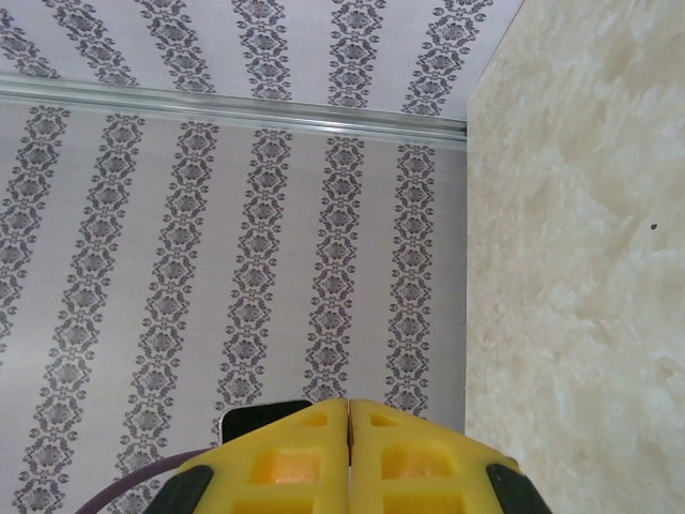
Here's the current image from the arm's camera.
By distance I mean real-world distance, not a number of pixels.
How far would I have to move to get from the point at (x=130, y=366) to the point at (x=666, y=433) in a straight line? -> Measured point to point, the point at (x=130, y=366) and the point at (x=666, y=433) are 0.678 m apart.
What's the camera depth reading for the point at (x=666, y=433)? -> Judging by eye, the point at (x=666, y=433) is 0.255 m from the camera.
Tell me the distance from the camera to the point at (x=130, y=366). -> From the lens, the point at (x=130, y=366) is about 0.665 m away.
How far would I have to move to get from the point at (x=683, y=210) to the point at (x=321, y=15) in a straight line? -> The vector from the point at (x=683, y=210) to the point at (x=321, y=15) has a length of 0.502 m.
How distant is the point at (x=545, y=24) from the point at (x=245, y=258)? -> The direct distance between the point at (x=245, y=258) and the point at (x=545, y=24) works out to 0.534 m.
